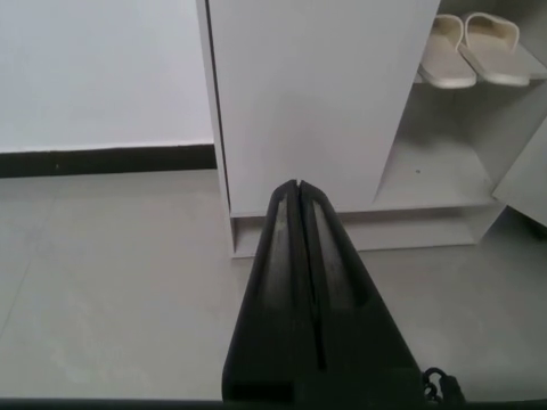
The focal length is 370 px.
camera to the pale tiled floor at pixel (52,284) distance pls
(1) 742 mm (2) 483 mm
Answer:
(1)
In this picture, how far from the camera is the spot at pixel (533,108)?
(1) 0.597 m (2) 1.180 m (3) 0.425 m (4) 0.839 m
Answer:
(1)
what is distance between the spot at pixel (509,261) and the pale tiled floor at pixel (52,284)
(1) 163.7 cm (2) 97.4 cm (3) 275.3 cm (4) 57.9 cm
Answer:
(2)
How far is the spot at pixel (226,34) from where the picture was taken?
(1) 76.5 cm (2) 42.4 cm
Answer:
(2)
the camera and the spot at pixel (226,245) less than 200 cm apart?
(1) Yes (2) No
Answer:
(1)
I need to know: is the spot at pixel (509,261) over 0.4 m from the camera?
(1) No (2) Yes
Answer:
(2)
